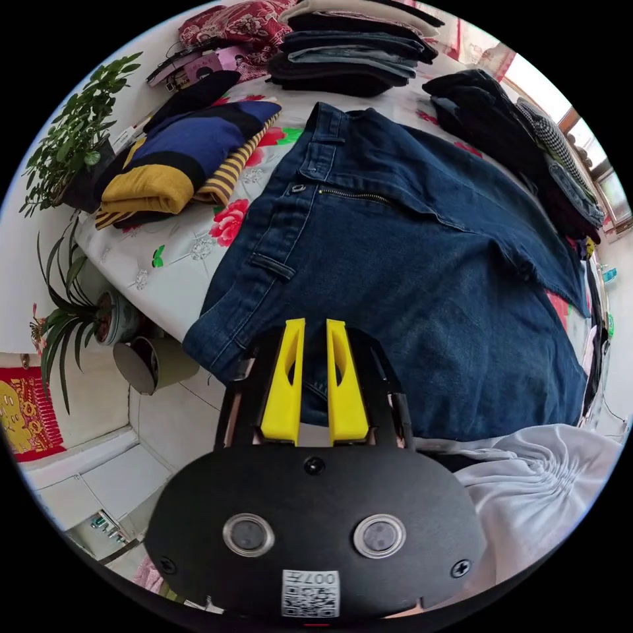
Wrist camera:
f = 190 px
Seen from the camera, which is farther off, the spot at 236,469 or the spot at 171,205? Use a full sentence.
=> From the camera's viewpoint, the farther of the spot at 236,469 and the spot at 171,205 is the spot at 171,205.
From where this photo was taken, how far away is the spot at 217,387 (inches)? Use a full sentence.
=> The distance from the camera to the spot at 217,387 is 37.0 in.
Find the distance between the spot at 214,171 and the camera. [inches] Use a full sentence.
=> Along the camera's viewing axis, the spot at 214,171 is 6.4 in out.
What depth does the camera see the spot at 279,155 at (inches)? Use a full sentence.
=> From the lens, the spot at 279,155 is about 8.4 in away.
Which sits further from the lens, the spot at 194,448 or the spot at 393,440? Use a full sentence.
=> Comparing the spot at 393,440 with the spot at 194,448, the object at greater depth is the spot at 194,448.
